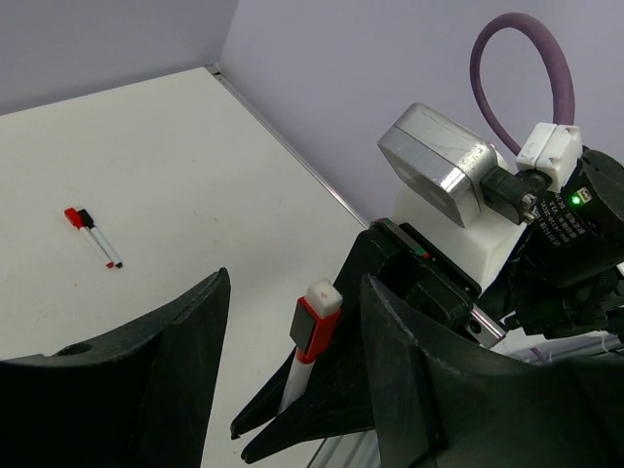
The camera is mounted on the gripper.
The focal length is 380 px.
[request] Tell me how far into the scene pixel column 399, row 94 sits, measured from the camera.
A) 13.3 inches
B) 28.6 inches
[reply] B
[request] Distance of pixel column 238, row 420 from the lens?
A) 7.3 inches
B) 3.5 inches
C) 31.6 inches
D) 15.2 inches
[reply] A
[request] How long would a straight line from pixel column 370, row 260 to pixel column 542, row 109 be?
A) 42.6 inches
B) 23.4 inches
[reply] B
